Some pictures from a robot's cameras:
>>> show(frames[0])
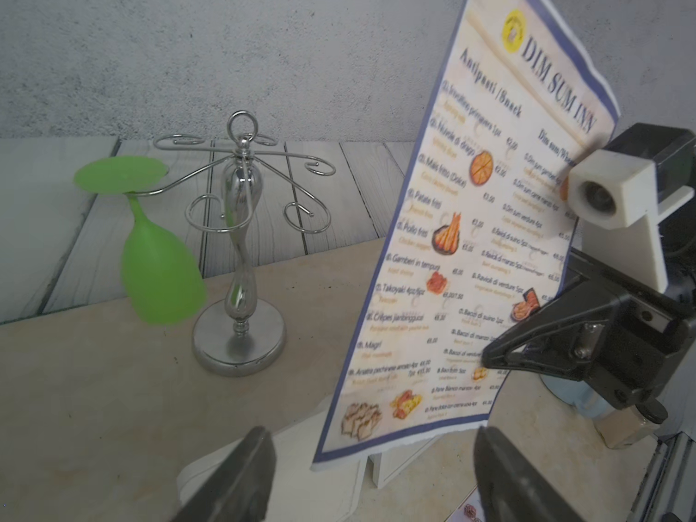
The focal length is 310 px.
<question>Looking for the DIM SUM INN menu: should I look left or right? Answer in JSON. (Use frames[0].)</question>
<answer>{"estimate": "right"}</answer>
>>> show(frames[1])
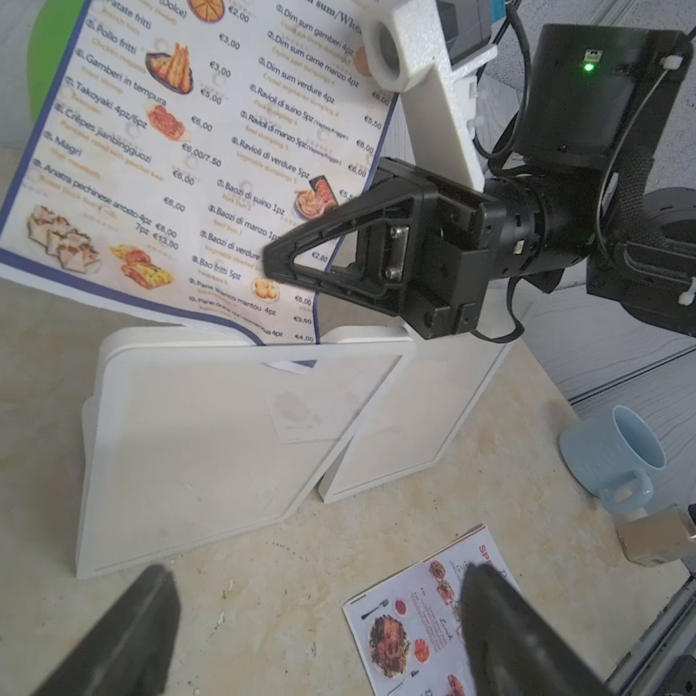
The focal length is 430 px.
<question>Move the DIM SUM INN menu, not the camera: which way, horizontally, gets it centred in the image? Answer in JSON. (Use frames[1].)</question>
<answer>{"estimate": "right"}</answer>
